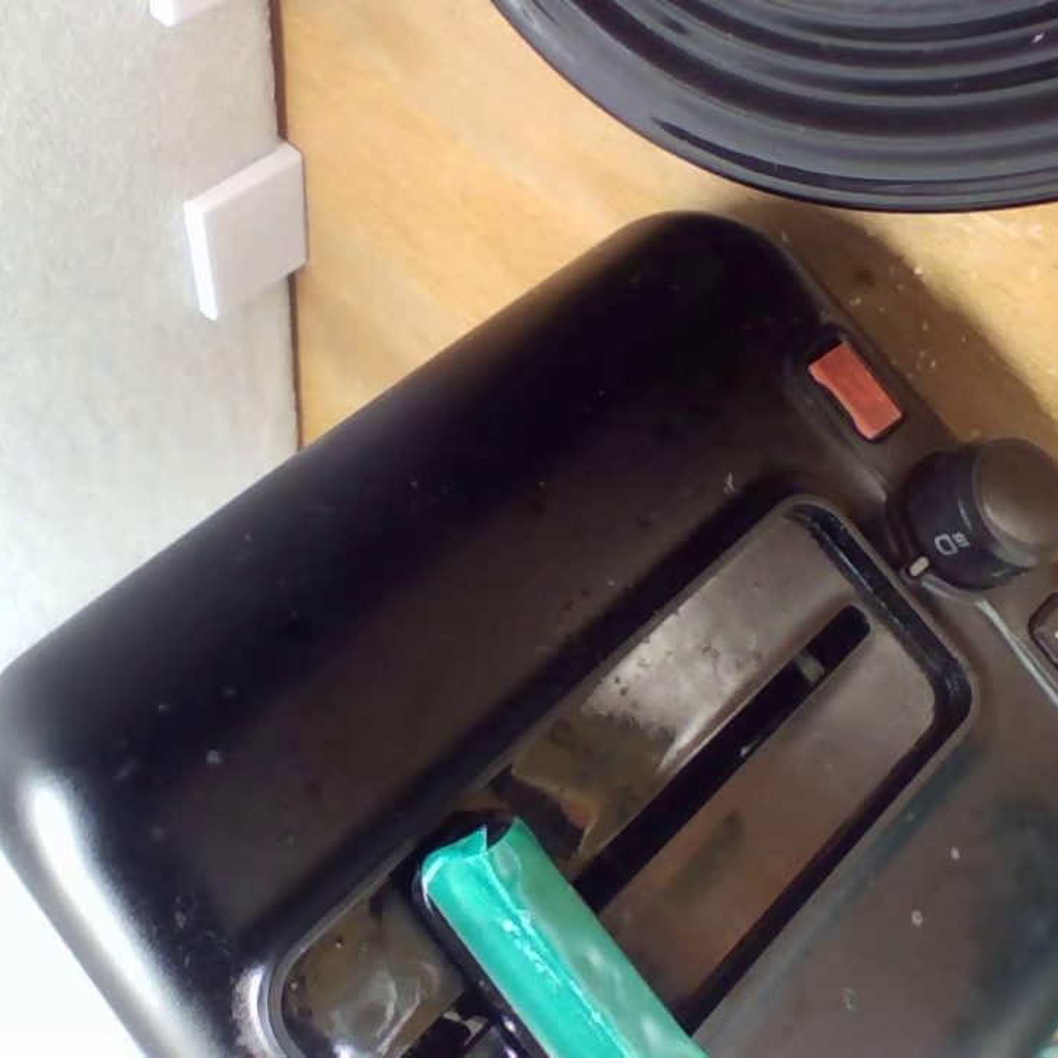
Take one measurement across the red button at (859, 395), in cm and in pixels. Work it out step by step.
Physical size ~ 2.0 cm
Endpoints: (825, 354), (888, 428)
Size in pixels = sqrt((888 - 825)**2 + (428 - 354)**2) = 97 px
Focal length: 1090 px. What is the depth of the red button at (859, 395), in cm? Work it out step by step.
Distance = focal length * physical size / size in pixels = 1090 * 2.0 / 97 = 22.5 cm
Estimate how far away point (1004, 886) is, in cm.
20.5
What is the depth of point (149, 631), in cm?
18.7
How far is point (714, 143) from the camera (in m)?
0.231
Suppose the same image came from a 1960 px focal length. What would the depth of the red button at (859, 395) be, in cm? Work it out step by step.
Distance = focal length * physical size / size in pixels = 1960 * 2.0 / 97 = 40.4 cm
